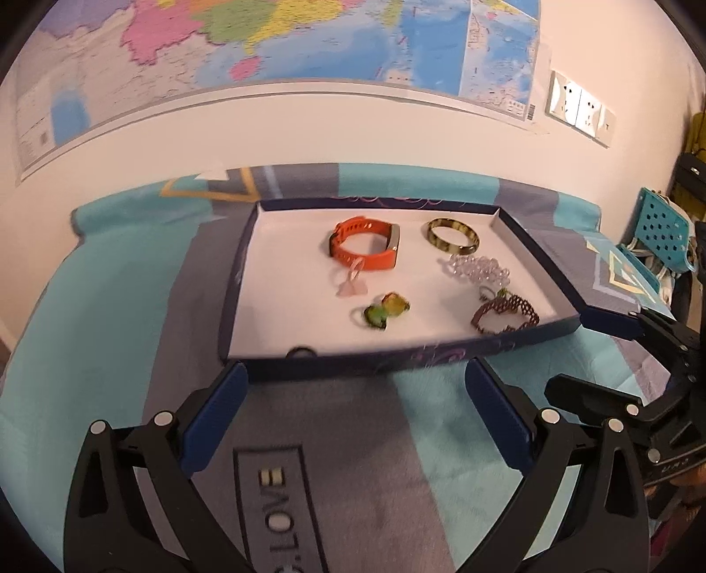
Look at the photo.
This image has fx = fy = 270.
Input: How do the spot at (311, 455) and the spot at (235, 299) compare, which is closer to the camera? Tell me briefly.
Output: Pretty sure it's the spot at (311, 455).
Input: Estimate how far from the lens the spot at (303, 251) is. Measure in m. Tell me briefly.
Output: I'd say 0.25 m.
Input: How much extra distance from the camera does the spot at (216, 198) have compared with the spot at (392, 385)? Measure in m. Tell me briefly.
Output: 0.14 m, approximately.
Input: Do you think the spot at (320, 361) or the spot at (362, 323) is closer to the camera? Tell me briefly.
Output: The spot at (320, 361), by the look of it.
Input: Using depth, how far is the spot at (392, 385) from the spot at (303, 251)? Measure in m. Tell me briefly.
Output: It's about 0.15 m.
